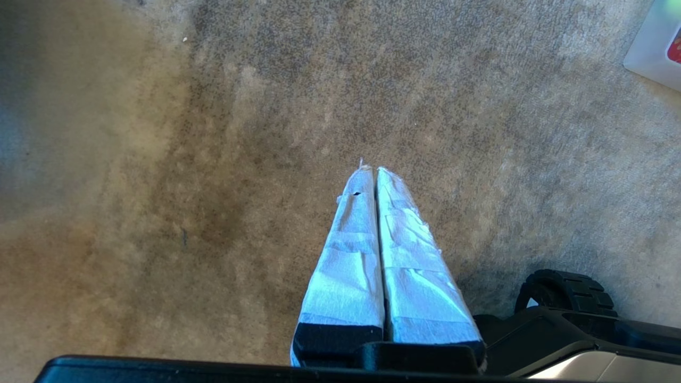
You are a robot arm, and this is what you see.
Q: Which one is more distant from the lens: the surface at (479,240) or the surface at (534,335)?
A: surface at (479,240)
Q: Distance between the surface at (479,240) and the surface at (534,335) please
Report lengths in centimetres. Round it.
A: 21
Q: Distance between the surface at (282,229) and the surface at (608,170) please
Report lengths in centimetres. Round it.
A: 51
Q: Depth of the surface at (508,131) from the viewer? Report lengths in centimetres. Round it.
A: 51
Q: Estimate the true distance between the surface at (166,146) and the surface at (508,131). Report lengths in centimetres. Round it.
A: 51
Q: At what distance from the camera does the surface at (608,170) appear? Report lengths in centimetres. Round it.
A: 52
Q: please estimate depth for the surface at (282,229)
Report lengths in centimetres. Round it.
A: 53
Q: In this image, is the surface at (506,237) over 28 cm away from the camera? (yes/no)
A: Yes.
